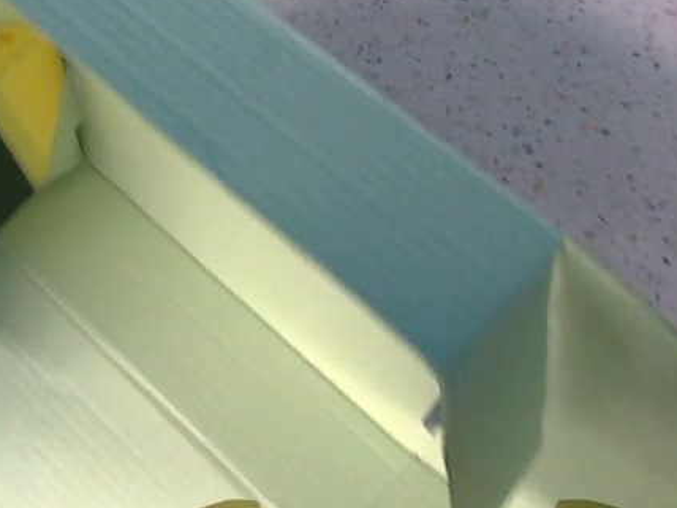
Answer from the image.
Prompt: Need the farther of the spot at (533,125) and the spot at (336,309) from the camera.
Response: The more distant is the spot at (533,125).

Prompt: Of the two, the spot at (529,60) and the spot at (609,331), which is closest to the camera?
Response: The spot at (609,331) is closest.

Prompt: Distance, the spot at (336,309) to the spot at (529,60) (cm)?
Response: Somewhere around 14.3 centimetres.

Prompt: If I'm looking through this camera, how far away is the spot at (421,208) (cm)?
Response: Looks like 9.2 centimetres.

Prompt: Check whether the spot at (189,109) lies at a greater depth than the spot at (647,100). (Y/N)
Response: N

